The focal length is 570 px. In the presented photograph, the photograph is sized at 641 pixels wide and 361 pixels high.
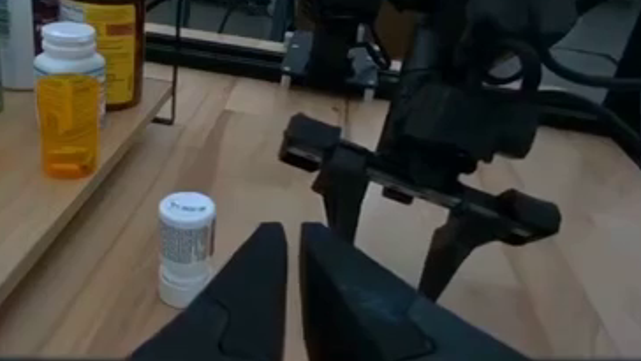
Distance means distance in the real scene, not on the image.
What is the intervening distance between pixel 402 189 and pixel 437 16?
11.2cm

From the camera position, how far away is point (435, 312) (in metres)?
0.073

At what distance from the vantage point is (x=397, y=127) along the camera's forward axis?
1.207 feet

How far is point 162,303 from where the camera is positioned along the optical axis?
358 mm

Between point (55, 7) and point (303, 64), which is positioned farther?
point (303, 64)

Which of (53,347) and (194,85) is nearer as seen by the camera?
(53,347)

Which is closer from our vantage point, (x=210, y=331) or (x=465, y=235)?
(x=210, y=331)

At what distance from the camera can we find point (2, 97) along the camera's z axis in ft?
1.499

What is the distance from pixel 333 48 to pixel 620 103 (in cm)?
35.6

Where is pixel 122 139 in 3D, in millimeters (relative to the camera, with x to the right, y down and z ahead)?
(-161, -33, 446)

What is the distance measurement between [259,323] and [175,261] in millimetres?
288

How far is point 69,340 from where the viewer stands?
316mm

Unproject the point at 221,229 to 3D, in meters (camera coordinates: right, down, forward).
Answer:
(-0.078, 0.038, 0.439)

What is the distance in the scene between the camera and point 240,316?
0.225 ft

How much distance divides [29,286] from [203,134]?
0.266m

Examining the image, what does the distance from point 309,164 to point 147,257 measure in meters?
0.131

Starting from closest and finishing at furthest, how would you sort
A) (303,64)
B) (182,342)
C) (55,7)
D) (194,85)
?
(182,342), (55,7), (194,85), (303,64)

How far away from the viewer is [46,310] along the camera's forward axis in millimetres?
331

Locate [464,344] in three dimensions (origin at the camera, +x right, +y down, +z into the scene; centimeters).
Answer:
(1.5, 1.8, 6.6)

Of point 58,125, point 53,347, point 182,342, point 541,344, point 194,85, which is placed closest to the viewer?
point 182,342

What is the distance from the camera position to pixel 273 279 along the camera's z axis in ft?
0.265

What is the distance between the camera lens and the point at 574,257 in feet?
1.622

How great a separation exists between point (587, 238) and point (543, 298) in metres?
0.116
